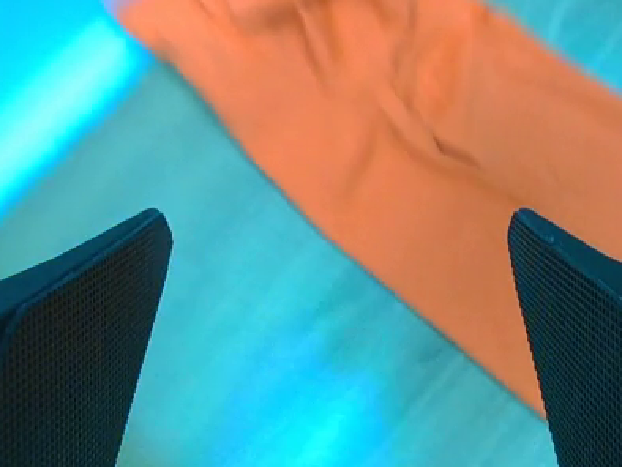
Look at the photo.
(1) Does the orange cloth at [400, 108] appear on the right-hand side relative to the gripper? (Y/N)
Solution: Y
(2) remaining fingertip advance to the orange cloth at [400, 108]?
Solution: Looking down the gripper's axis, the fingertips are behind the orange cloth at [400, 108] by 22.5 centimeters.
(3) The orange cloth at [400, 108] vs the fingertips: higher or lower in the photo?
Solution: The orange cloth at [400, 108] is higher in the photo.
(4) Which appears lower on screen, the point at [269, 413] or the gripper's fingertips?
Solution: The point at [269, 413] is lower in the picture.
